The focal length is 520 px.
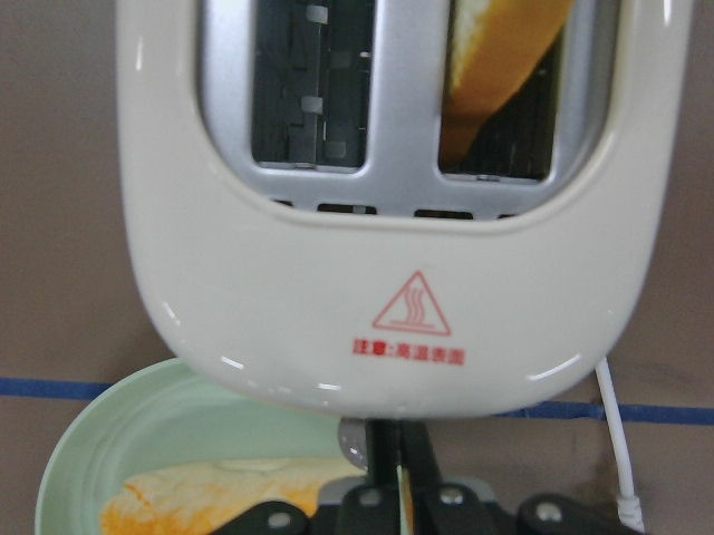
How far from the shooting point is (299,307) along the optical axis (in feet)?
0.38

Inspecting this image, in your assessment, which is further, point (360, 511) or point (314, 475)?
point (314, 475)

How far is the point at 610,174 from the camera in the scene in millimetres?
114

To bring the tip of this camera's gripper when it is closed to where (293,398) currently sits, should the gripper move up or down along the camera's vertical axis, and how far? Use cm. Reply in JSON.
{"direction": "up", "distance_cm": 2.7}

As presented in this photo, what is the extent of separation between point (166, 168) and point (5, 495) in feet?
0.90

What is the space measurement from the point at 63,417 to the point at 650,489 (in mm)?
330

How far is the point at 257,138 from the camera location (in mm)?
118

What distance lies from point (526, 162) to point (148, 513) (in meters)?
0.23

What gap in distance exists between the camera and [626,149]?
4.46 inches

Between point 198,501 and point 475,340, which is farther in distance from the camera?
point 198,501

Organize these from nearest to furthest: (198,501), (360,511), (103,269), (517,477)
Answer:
(360,511) → (198,501) → (103,269) → (517,477)

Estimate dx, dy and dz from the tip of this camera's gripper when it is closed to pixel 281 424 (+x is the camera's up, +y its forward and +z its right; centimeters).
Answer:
(-2.6, 11.7, -5.3)

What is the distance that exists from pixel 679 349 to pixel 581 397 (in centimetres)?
6.0

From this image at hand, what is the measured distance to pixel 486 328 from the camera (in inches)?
4.59

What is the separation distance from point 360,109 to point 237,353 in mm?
67

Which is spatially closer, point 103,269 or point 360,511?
point 360,511

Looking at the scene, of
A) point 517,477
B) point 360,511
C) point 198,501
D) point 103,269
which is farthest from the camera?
point 517,477

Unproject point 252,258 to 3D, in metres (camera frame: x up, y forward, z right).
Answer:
(0.002, 0.114, -0.023)

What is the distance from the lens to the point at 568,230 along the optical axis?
115 millimetres

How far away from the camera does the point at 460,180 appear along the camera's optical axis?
0.386 feet

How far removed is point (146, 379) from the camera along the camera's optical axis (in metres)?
0.26

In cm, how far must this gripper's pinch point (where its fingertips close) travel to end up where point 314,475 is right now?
11.4

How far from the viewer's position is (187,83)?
110 mm

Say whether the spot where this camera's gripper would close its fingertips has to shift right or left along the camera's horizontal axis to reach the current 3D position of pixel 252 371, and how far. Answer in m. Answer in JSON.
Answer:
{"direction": "left", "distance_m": 0.036}

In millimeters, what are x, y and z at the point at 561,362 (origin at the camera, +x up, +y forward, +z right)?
(-22, 120, 47)

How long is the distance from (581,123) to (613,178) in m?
0.01

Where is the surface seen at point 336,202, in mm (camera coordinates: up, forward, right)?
(15, 116, -5)
